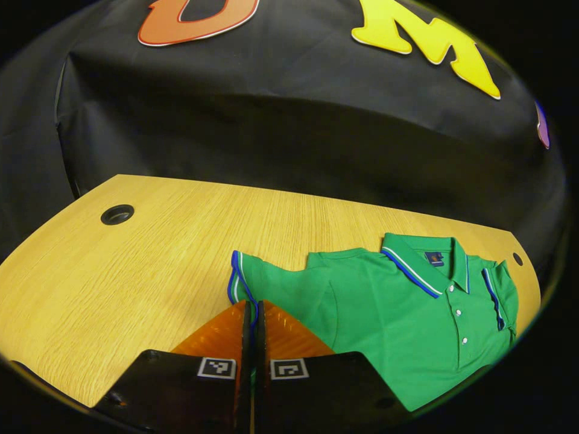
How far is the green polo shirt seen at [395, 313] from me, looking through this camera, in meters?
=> 0.155 meters
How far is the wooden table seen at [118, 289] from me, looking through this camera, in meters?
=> 0.144 meters
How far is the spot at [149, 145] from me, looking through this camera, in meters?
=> 0.390 meters
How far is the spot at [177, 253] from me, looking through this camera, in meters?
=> 0.215 meters
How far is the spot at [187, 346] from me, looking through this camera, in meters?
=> 0.059 meters
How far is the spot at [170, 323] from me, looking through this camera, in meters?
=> 0.130 meters
